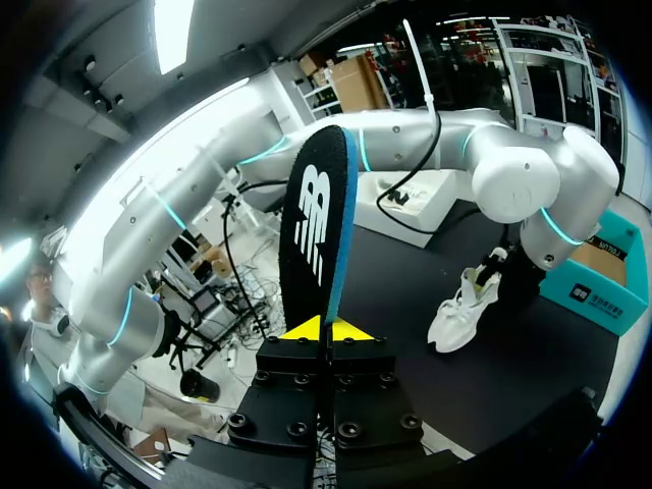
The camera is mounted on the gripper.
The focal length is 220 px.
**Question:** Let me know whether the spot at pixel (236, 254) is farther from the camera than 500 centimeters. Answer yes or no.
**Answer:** No

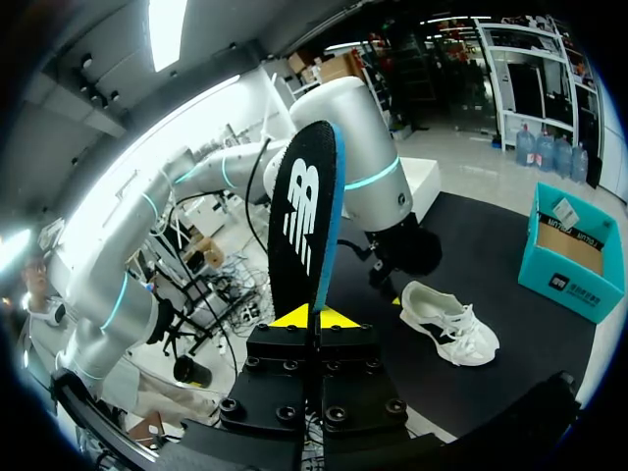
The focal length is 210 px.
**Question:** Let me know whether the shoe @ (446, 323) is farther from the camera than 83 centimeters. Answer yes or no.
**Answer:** No

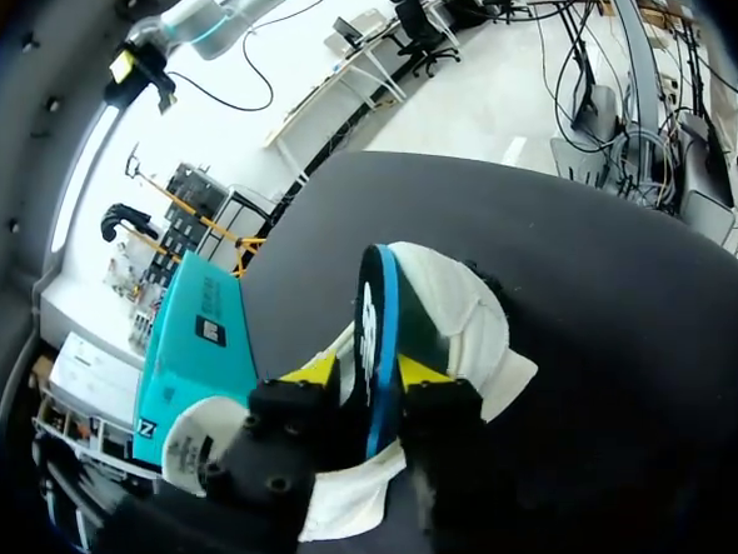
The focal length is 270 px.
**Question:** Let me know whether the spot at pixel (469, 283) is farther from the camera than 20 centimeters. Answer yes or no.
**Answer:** No

